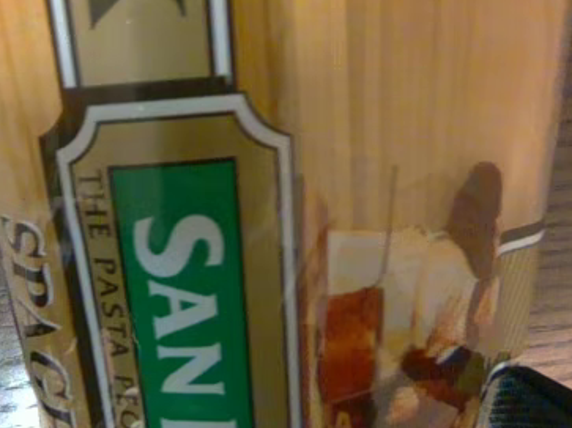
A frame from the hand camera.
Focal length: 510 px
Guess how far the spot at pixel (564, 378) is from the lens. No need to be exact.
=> 12 cm.
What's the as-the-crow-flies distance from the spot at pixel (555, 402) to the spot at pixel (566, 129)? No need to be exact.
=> 5 cm.
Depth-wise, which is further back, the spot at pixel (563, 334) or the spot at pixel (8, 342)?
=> The spot at pixel (563, 334).
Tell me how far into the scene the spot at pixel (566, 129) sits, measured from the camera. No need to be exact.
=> 10 cm.
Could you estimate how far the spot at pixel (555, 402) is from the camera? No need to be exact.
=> 8 cm.
